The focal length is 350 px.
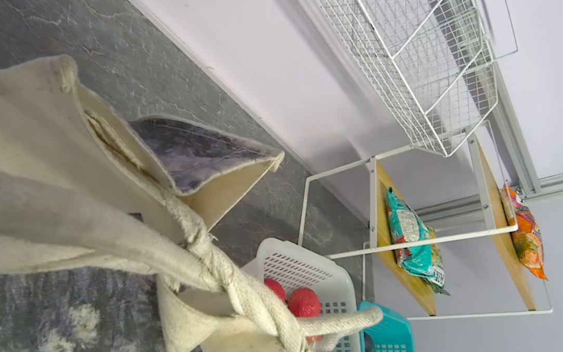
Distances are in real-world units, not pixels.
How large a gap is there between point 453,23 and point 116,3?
0.499 metres

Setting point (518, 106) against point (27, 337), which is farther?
point (518, 106)

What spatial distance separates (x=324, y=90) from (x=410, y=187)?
387 millimetres

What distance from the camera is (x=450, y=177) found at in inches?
36.21

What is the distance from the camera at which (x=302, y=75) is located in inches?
27.34

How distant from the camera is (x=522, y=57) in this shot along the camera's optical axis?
610 millimetres

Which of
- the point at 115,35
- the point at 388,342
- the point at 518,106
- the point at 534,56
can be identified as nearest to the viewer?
the point at 115,35

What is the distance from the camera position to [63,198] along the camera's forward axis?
0.091 metres

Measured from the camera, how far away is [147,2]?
562 mm

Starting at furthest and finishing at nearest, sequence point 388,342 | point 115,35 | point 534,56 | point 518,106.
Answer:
point 388,342, point 518,106, point 534,56, point 115,35

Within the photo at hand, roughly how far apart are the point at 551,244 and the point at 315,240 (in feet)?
1.733

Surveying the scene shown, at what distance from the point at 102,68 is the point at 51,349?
1.190 ft

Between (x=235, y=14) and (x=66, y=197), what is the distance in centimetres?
56.3

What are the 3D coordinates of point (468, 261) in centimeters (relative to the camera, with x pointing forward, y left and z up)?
(92.4, -45.8, -20.2)

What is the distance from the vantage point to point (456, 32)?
57.2 centimetres

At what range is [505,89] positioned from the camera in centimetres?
66.0

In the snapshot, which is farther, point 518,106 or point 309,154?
point 309,154

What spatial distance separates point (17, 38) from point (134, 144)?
340mm

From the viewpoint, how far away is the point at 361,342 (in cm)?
60.0

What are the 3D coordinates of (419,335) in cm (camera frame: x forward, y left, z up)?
(90.9, -34.1, -37.6)

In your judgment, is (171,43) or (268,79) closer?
(171,43)

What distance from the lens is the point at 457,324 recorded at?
2.882 feet

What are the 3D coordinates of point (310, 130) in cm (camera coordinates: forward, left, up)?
(81.1, -6.0, 9.3)
